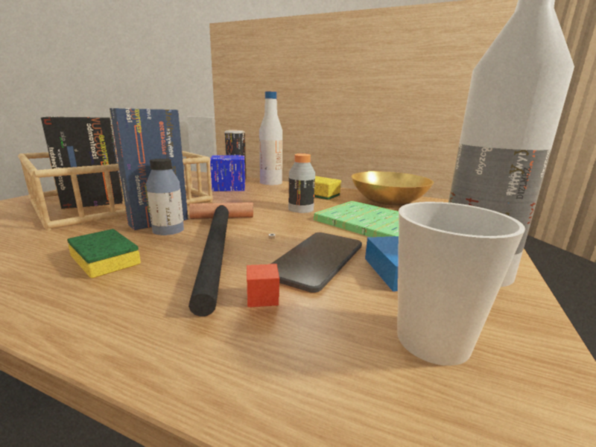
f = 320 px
the box at (227, 173) depth estimate	0.758 metres
3D distance between the box at (227, 173) and the sponge at (103, 252)	0.420 metres
range to the sponge at (103, 252)	0.371 metres
the bottle at (270, 143) range from camera	0.815 metres
relative depth the point at (448, 166) wrt the point at (442, 331)	0.745 metres
depth order the point at (167, 408) vs the point at (540, 64) - farther	the point at (540, 64)
spatial distance the point at (442, 331) to the bottle at (270, 143)	0.667 metres
which nearer the point at (100, 197) or the point at (445, 18)	the point at (100, 197)
